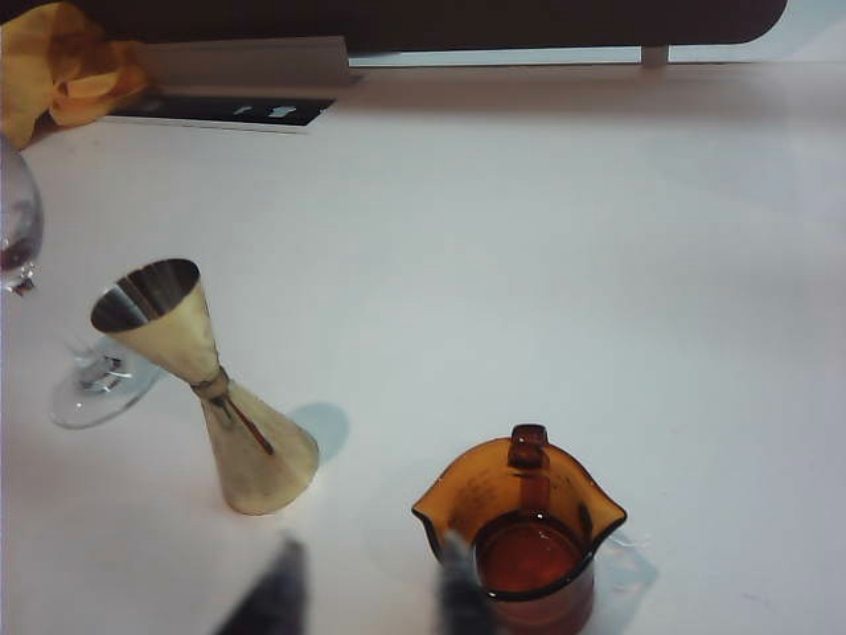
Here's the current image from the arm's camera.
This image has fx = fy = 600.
viewer distance to the jigger at (153, 310) = 244 mm.
the jigger at (153, 310) offset left or right = 106 mm left.
